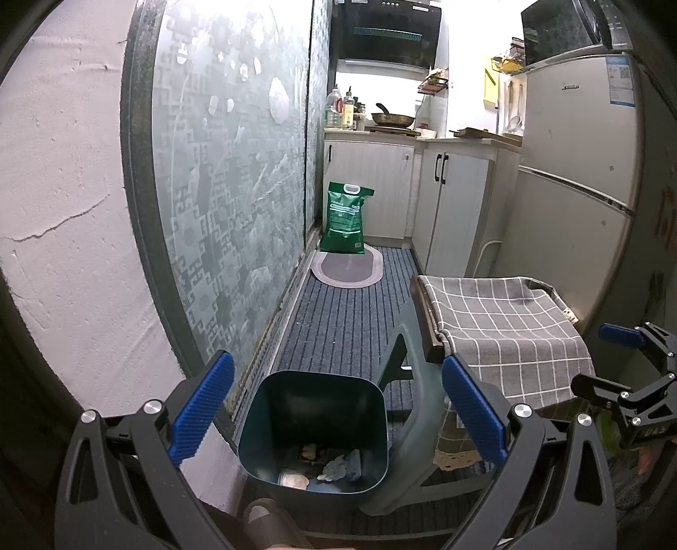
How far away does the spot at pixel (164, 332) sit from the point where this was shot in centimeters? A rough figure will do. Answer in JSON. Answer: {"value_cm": 24}
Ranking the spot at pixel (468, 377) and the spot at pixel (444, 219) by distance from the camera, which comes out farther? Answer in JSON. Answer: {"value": "spot at pixel (444, 219)"}
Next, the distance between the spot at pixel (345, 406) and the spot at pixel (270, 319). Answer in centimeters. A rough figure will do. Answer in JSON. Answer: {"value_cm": 41}
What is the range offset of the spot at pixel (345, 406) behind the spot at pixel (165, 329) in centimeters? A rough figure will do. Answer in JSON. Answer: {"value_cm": 21}
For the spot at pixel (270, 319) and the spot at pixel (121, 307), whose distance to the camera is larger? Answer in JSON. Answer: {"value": "spot at pixel (270, 319)"}
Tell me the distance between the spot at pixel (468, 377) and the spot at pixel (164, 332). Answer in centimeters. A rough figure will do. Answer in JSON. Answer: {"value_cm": 29}
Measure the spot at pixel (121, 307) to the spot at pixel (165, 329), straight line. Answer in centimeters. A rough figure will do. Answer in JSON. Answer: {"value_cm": 10}
